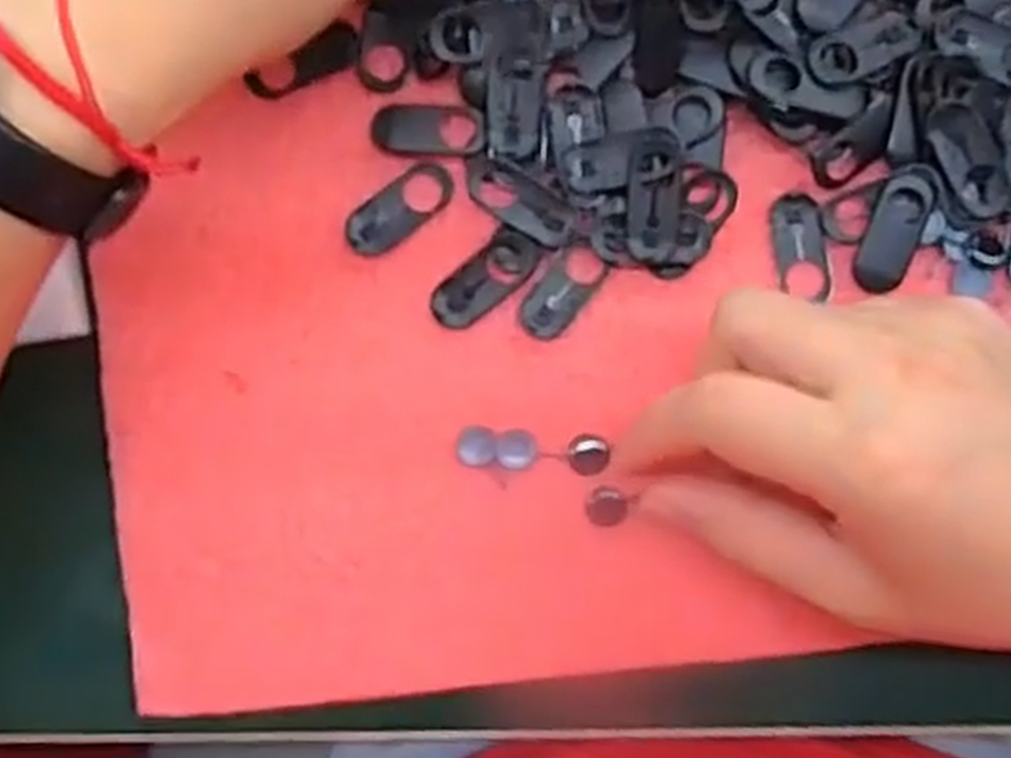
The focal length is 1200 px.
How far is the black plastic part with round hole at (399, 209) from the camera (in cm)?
32.0
